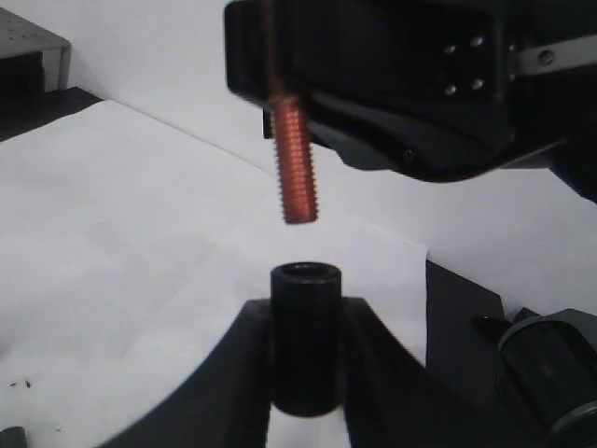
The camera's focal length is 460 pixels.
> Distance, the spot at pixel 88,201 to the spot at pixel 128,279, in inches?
5.0 in
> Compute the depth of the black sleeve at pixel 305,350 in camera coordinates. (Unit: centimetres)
10.6 cm
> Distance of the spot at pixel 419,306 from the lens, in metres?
0.603 m
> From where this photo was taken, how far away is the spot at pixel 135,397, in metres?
0.380 m
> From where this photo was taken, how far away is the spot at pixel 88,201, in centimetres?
54.2 cm
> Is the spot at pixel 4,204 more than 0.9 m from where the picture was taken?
no
